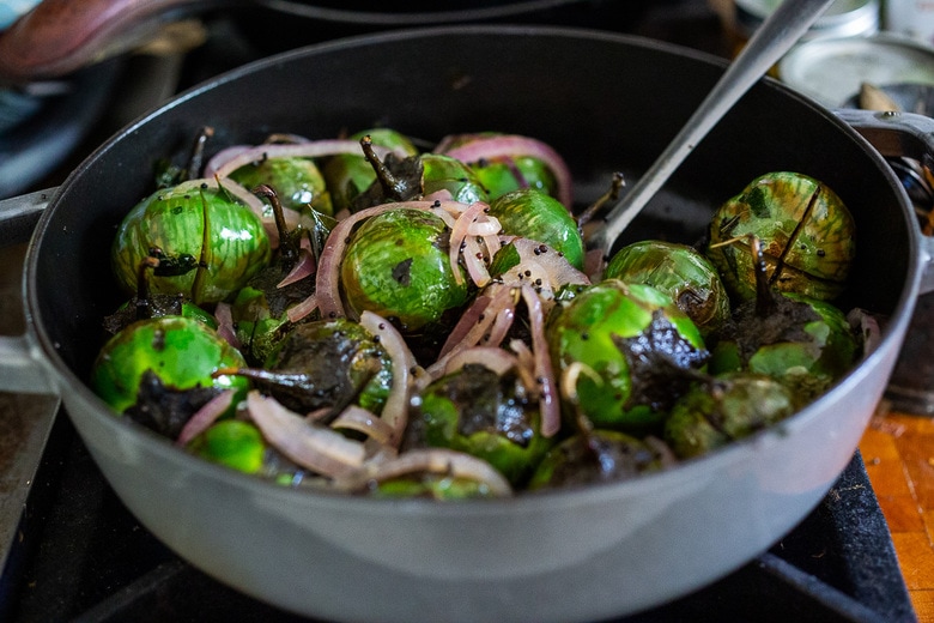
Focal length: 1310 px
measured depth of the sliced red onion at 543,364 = 40.4 cm
